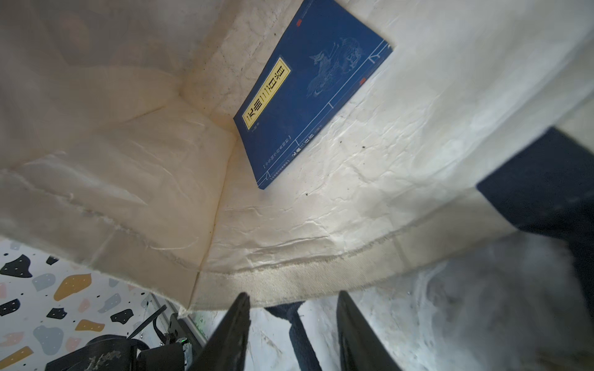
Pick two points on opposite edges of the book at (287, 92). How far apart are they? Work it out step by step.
Physical size ≈ 16.8 cm
Edges: (243, 143), (355, 18)
Apparent size = sqrt((355 - 243)^2 + (143 - 18)^2) = 168 px
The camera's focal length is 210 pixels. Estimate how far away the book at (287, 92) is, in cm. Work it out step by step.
Depth = focal length * physical size / apparent size = 210 * 16.8 / 168 = 21.0 cm
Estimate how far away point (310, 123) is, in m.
0.194
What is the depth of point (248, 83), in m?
0.257
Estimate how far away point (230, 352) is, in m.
0.066
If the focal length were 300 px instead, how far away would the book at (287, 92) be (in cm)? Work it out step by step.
Depth = focal length * physical size / apparent size = 300 * 16.8 / 168 = 30.0 cm
